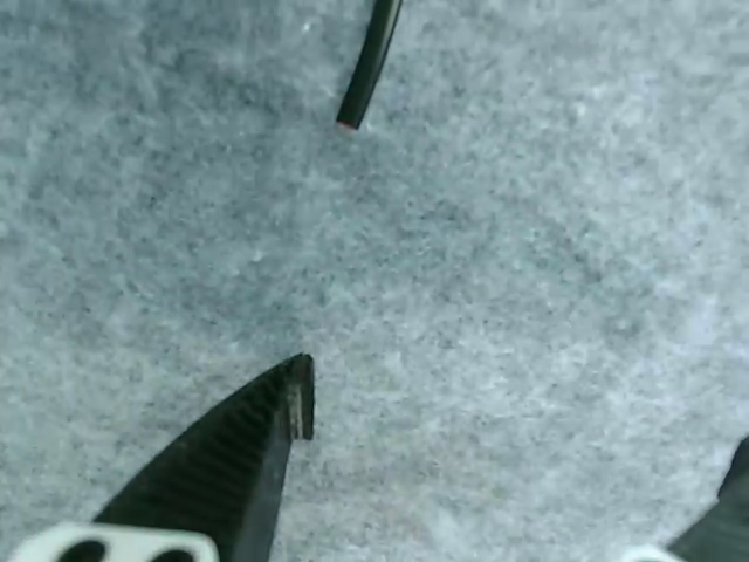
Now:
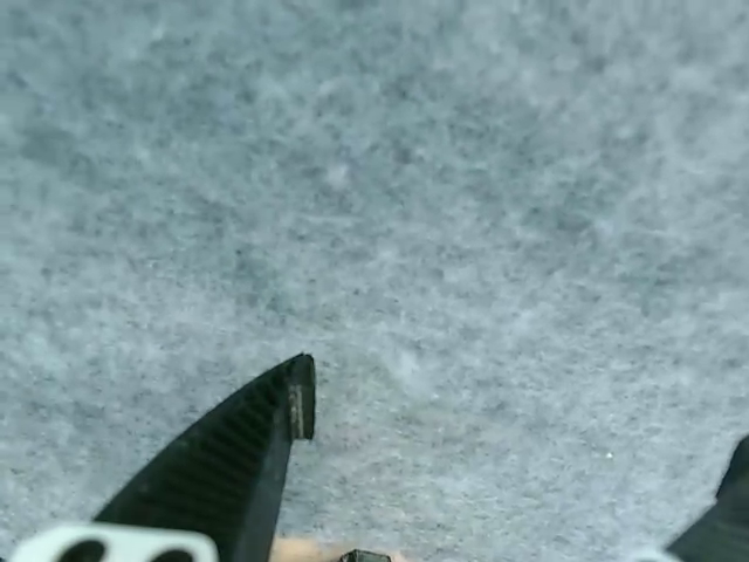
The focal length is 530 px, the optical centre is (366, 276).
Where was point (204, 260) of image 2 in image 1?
hidden
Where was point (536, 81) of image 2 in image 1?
[546, 283]
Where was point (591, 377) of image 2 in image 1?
[612, 531]
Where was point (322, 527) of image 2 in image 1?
out of view
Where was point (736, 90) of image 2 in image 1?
[703, 289]
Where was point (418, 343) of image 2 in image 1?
[454, 502]
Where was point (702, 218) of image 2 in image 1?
[691, 387]
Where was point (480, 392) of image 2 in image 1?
[512, 549]
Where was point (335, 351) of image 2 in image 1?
[377, 511]
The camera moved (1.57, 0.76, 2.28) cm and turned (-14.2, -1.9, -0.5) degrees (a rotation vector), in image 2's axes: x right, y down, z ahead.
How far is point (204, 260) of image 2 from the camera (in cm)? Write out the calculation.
In image 1: hidden, so can't triangulate
Depth ~ 12.4 cm
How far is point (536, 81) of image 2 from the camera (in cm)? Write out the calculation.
In image 1: (546, 283)
Lens distortion: small
Without the rotation = (546, 283) rotated by (14.2, 1.9, 0.5) degrees = (572, 150)
Shift in y = 150 - 81 = 69 px
Pixels from centre = 150 - 276 = -126 px
Depth = (focal length * move down - pixels from centre * move ahead) / shift = (530 * 0.76 - (-126) * 2.28) / 69 = (402.8 - (-287.28)) / 69 = 690.08 / 69 = 10.0 cm
